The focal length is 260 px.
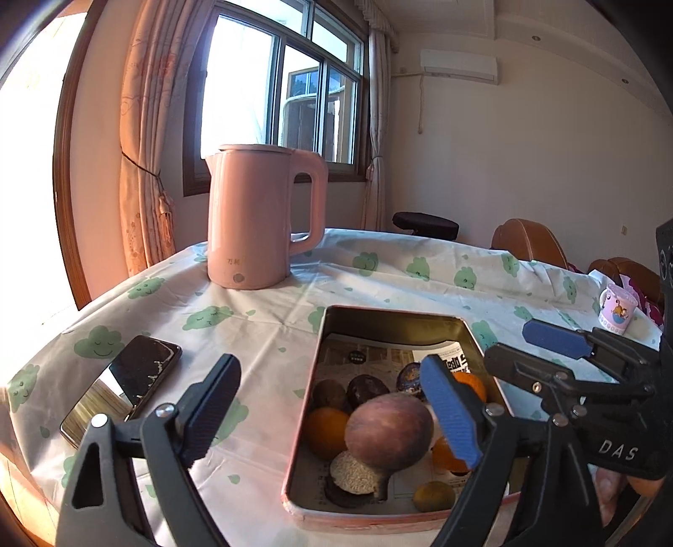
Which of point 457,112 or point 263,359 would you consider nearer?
point 263,359

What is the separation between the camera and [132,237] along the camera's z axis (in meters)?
0.68

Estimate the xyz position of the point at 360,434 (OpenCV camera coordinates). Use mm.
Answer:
(14, 66, 101)

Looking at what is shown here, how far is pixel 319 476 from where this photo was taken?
5.45 inches

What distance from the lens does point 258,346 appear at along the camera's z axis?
0.26 meters

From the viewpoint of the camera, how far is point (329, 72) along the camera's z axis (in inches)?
57.10

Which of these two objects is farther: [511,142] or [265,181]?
[511,142]

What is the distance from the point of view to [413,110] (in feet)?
6.77

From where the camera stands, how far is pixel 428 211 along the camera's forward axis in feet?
7.87

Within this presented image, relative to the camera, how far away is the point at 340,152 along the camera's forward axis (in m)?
2.09

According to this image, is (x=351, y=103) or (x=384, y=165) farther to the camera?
(x=384, y=165)

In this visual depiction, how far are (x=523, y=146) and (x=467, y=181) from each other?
739 mm

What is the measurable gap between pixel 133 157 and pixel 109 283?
0.46 metres

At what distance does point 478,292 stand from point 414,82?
268.3 cm

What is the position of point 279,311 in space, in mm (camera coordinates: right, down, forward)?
(-64, 30, 327)

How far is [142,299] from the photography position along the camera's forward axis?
0.913ft

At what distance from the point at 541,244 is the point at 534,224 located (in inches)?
8.58

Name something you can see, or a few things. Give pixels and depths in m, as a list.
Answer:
- phone (122, 389): 0.166 m
- big brown-purple fruit (389, 428): 0.097 m
- tabletop (269, 320): 0.305 m
- pink kettle (260, 218): 0.349 m
- metal tin (429, 317): 0.255 m
